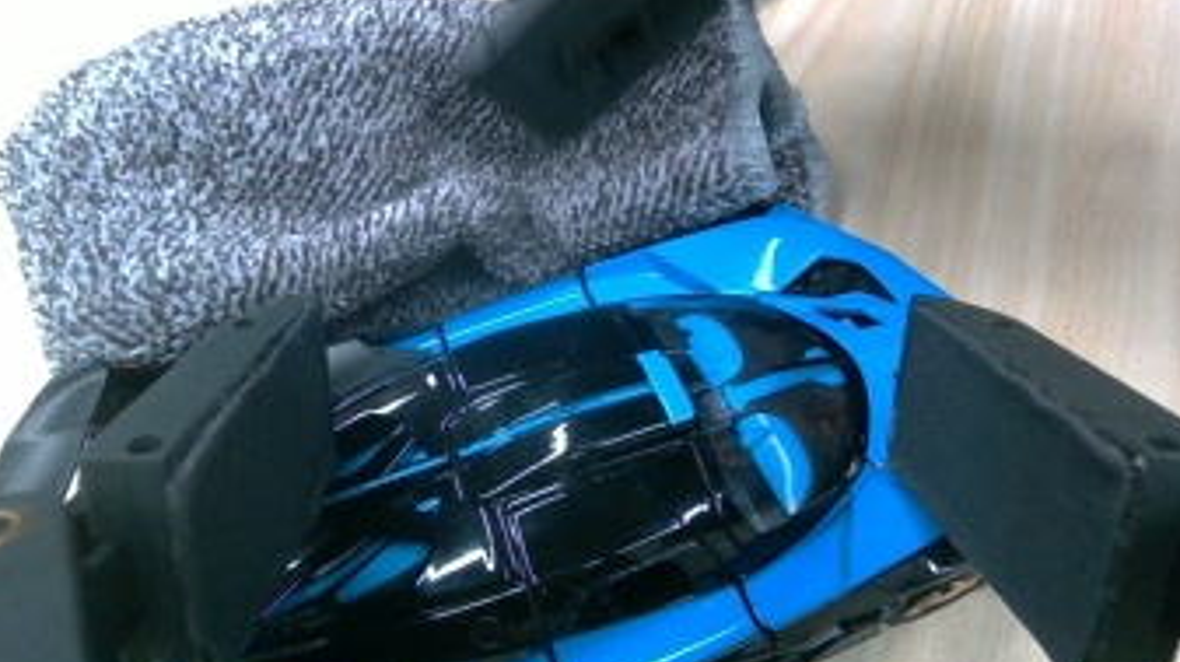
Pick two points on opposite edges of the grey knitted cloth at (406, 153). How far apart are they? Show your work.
Actual span: about 13.2 cm
Edge pixels: (8, 209), (795, 99)
Apparent span = sqrt((795 - 8)^2 + (209 - 99)^2) = 795 px
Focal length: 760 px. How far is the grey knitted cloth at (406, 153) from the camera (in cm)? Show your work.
Distance from the camera = focal length * actual span / apparent span = 760 * 13.2 / 795 = 12.6 cm
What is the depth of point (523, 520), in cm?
9.4
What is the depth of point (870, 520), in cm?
9.6
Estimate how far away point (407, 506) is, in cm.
9.3
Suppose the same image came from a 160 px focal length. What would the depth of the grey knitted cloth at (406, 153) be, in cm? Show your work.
Distance from the camera = focal length * actual span / apparent span = 160 * 13.2 / 795 = 2.7 cm
